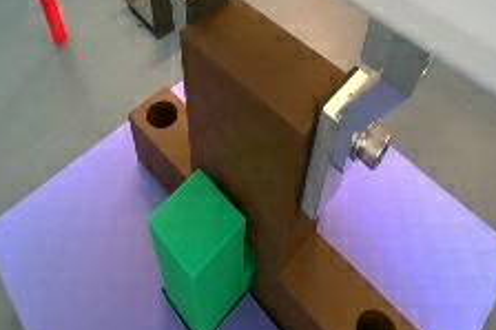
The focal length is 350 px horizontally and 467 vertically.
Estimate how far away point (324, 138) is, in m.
0.116
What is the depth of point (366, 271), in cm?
19.9
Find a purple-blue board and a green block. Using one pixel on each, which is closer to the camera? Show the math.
Purple-blue board: at (91, 295), depth ≈ 19.0 cm
Green block: at (198, 246), depth ≈ 14.4 cm
Depths: 14.4 < 19.0
Answer: green block
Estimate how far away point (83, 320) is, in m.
0.184
